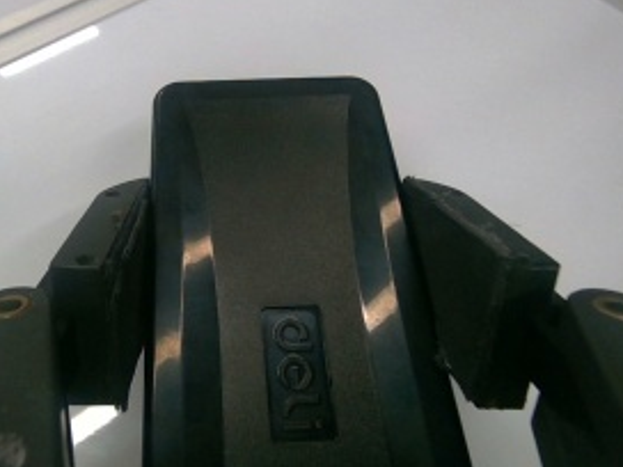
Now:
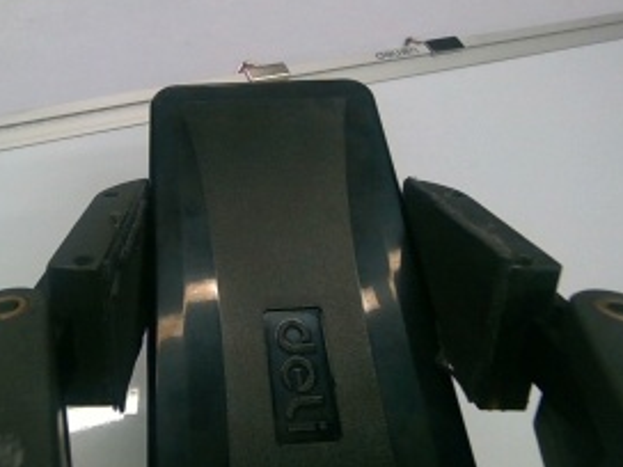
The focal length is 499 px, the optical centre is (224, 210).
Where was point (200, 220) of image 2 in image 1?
moved
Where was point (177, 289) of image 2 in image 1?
moved
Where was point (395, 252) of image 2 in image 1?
moved
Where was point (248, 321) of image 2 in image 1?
moved
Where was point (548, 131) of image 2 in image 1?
[119, 140]
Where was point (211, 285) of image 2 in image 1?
moved
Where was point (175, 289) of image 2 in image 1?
moved
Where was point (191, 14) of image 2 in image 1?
out of view
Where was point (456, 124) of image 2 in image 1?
out of view
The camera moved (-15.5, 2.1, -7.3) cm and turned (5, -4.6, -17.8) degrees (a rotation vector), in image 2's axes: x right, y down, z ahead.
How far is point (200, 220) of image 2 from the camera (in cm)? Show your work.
Match in image 1: it moved, so can't triangulate
Depth by eye ~ 8.6 cm
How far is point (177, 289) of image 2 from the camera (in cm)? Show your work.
Match in image 1: it moved, so can't triangulate
Depth by eye ~ 8.0 cm
